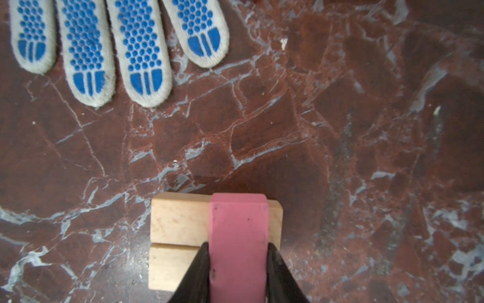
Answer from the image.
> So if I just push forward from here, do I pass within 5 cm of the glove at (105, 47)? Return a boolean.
false
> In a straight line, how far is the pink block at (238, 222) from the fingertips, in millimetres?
about 23 mm
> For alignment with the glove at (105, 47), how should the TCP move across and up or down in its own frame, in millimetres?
left by 76 mm / up by 94 mm
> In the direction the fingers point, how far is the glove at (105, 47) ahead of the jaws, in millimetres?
about 57 mm
